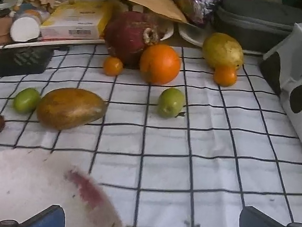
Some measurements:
Q: Actual length of the brown mango at column 71, row 108, please.
A: 7.3 centimetres.
Q: For my depth test, please say which of the brown mango at column 71, row 108 and the dark red fruit at column 133, row 36 is the farther object.
A: The dark red fruit.
